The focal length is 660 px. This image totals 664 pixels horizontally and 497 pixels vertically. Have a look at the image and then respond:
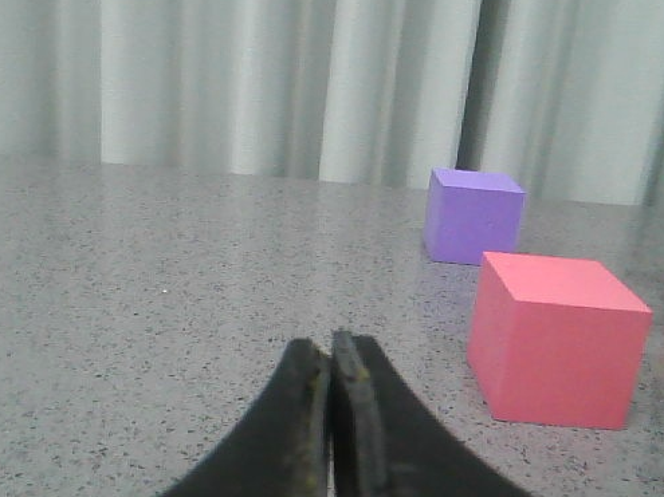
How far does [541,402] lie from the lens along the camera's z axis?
0.30 metres

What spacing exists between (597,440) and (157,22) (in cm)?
57.4

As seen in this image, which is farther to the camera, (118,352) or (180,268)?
(180,268)

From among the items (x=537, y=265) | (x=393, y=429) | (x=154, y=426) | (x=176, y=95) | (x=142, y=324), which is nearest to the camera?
(x=393, y=429)

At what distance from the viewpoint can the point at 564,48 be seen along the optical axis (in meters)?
0.70

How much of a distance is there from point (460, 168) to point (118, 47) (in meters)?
0.38

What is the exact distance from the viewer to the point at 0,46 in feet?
2.18

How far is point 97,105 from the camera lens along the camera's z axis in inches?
27.38

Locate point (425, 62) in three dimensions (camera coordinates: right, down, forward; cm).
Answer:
(9.8, -19.5, 68.6)

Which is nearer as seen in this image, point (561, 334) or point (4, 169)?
point (561, 334)

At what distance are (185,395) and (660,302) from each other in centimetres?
33.8

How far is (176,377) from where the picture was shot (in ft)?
1.03

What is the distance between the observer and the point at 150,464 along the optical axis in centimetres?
25.5

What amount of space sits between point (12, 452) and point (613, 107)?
657 mm

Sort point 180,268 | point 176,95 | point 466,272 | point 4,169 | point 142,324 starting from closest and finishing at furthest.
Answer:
point 142,324 → point 180,268 → point 466,272 → point 4,169 → point 176,95

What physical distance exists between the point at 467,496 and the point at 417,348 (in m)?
0.30

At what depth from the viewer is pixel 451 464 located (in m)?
0.08

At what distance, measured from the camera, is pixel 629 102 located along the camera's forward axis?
0.70 metres

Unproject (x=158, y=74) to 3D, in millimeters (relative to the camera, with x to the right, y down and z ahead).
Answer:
(-183, -184, 691)

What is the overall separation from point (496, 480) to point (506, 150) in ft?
2.19

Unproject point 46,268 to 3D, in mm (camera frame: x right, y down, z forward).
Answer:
(-182, 13, 420)

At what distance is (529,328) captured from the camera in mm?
288

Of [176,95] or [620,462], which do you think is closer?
[620,462]
